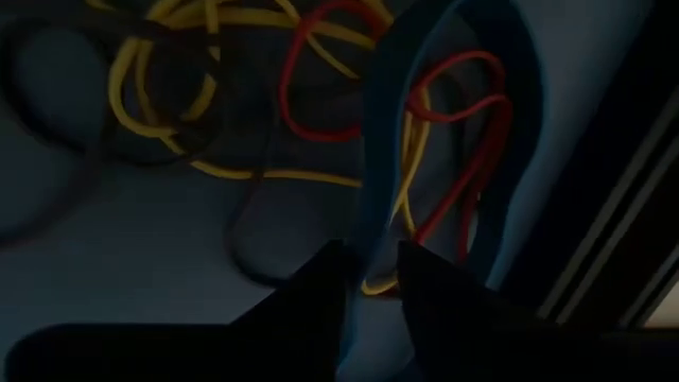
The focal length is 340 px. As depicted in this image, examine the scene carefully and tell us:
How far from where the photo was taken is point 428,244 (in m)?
0.124

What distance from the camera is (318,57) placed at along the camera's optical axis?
0.286 ft

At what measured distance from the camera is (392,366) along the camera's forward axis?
14.9cm

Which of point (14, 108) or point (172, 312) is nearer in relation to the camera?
point (14, 108)

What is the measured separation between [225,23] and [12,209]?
0.228 feet

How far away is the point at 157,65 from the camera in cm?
7.8

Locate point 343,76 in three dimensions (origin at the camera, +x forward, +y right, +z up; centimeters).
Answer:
(9.1, 0.0, 3.0)

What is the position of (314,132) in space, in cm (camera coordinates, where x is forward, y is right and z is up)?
(9.2, -0.7, 1.6)

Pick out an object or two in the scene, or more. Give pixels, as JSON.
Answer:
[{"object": "blue band", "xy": [451, 126]}]

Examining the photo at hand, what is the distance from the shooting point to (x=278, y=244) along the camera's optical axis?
0.108 m

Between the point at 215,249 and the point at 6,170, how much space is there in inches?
2.04

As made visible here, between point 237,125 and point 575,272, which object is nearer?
point 237,125

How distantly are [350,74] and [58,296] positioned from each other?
102mm

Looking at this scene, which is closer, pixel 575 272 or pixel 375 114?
pixel 375 114

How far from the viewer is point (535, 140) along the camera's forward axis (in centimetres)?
10.6

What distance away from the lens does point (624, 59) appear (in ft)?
0.368

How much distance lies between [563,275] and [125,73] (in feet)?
0.502

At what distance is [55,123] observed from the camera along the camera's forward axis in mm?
78
